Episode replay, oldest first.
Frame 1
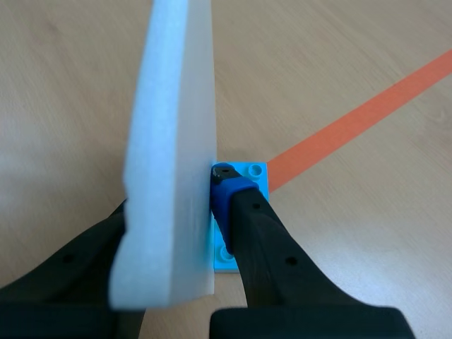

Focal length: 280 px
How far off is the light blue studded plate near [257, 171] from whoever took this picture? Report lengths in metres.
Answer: 0.196 metres
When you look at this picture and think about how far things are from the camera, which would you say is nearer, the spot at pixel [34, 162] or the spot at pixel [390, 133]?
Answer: The spot at pixel [34, 162]
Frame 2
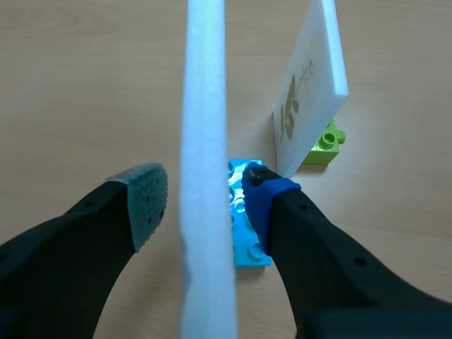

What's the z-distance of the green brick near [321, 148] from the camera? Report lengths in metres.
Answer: 0.188 metres
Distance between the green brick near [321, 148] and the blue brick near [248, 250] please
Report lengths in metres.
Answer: 0.084 metres
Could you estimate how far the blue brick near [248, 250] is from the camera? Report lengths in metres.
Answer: 0.162 metres
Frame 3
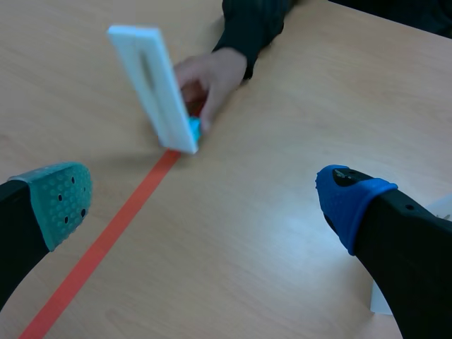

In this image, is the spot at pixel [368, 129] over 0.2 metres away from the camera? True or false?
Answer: True
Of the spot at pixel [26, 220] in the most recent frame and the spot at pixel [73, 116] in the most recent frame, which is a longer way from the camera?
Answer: The spot at pixel [73, 116] in the most recent frame
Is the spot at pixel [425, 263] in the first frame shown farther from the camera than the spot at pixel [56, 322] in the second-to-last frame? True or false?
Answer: True
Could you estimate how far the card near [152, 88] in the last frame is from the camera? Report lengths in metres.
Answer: 0.283 metres
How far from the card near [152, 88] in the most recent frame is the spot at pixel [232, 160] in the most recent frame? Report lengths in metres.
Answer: 0.138 metres
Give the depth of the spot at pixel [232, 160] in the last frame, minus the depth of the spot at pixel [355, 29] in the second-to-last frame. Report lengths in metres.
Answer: 0.095 metres
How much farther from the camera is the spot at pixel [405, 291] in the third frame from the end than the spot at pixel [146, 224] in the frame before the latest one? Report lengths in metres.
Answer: 0.065 metres
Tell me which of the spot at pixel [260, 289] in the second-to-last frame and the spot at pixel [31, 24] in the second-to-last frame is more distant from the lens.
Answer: The spot at pixel [31, 24] in the second-to-last frame
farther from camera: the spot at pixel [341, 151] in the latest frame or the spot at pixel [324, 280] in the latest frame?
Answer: The spot at pixel [341, 151] in the latest frame
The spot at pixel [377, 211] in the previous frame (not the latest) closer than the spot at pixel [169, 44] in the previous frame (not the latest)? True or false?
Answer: True
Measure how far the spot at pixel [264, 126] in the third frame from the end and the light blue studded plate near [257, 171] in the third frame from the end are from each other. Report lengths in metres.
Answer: 0.045 metres
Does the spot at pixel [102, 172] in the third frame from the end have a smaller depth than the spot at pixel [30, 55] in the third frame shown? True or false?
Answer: True
